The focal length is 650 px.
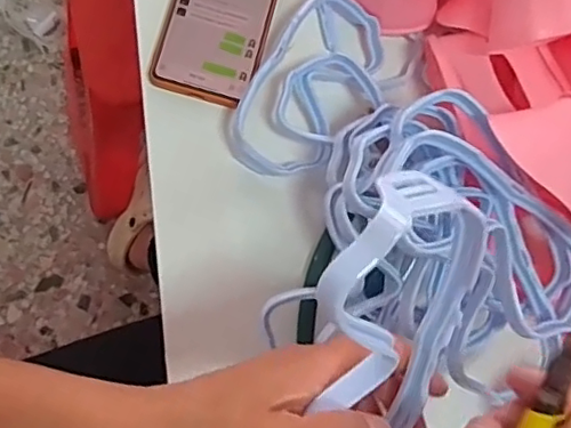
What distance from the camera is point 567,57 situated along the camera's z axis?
465 millimetres

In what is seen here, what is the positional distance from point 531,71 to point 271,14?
0.194 metres

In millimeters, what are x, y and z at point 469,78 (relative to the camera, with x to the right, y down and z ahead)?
(130, -98, 466)

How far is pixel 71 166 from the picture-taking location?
121.9cm

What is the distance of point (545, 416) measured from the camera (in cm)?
26.8

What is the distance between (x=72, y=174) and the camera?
3.978ft

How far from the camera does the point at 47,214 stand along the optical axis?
1202 mm

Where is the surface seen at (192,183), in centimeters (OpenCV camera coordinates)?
(-6.8, -2.3, 46.9)

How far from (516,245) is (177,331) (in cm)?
22.6

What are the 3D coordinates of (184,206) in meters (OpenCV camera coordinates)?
(-0.073, -0.007, 0.465)

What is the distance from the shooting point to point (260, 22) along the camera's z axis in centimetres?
49.1

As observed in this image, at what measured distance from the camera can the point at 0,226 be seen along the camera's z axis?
1184 millimetres

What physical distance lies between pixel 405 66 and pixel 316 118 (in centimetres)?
9.4

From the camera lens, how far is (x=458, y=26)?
18.99 inches

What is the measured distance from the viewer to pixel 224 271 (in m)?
0.463
